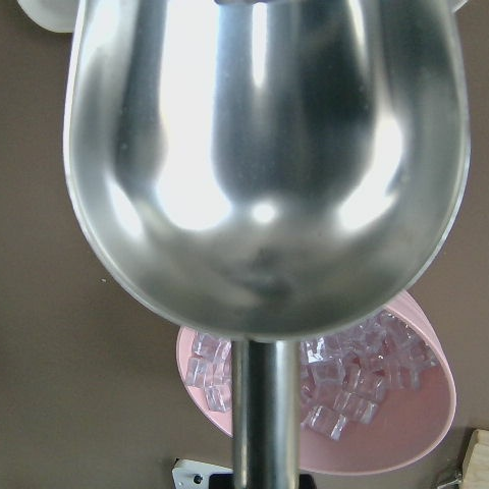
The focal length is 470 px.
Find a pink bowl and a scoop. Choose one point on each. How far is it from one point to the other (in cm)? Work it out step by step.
Pink bowl: pixel (413, 420), depth ≈ 35.7 cm
Scoop: pixel (267, 153), depth ≈ 14.7 cm
Difference across the image ≈ 20.9 cm
Depth difference = 35.7 - 14.7 = 21.0 cm
Distance = sqrt(difference across the image^2 + depth difference^2) = sqrt(20.9^2 + 21.0^2) = 29.6 cm
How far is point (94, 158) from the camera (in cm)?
14.4
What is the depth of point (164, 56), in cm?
15.0
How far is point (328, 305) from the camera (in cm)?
13.3
